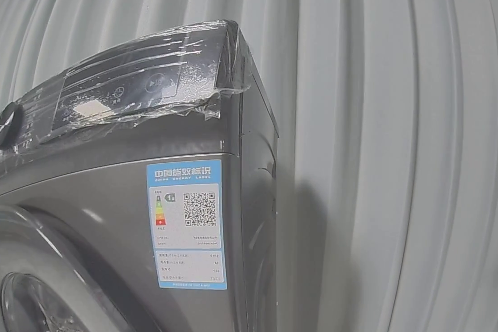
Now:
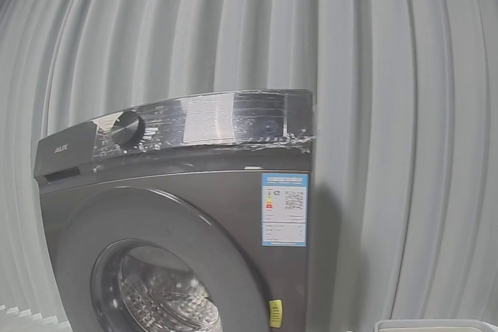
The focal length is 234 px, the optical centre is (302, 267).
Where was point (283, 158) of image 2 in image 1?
[182, 135]
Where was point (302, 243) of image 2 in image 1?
[220, 284]
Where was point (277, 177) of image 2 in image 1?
[170, 169]
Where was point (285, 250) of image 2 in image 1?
[195, 294]
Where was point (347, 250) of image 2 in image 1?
[334, 262]
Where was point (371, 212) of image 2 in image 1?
[364, 216]
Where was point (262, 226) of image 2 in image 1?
[155, 256]
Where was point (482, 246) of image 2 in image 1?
[493, 255]
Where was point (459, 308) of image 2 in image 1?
[464, 325]
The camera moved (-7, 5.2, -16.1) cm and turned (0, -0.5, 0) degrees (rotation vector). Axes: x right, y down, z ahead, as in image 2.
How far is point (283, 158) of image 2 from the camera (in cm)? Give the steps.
Same point in image 1: (182, 135)
Lens distortion: too large to triangulate
Estimated depth ≈ 31.9 cm
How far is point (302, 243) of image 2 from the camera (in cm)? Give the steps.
Same point in image 1: (220, 284)
Lens distortion: small
With the camera's turn undone = (220, 284) rotated by (0, 0.5, 0) degrees = (222, 284)
Shift in x = 222 - 302 = -80 px
Pixels from centre = 222 - 302 = -80 px
Depth = (focal length · move right - pixels from centre · move ahead) / shift = (234 · (-7) - (-80) · (-16.1)) / (-80) = (-1638 - 1288) / (-80) = -2926 / (-80) = 36.6 cm
